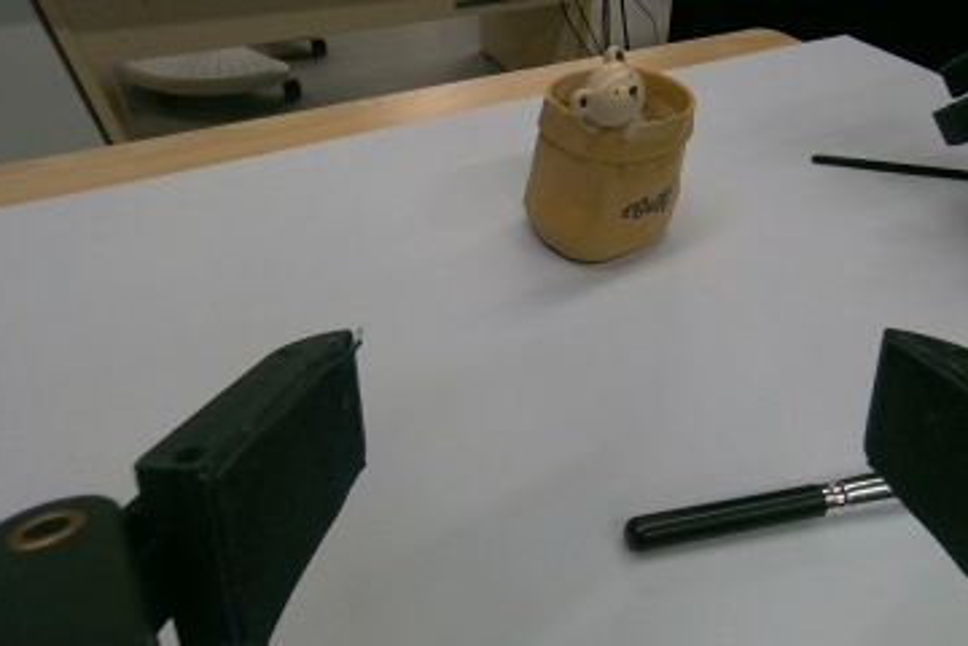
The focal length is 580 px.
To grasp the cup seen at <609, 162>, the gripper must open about 7.3 centimetres.
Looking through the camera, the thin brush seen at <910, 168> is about 41.3 centimetres away.
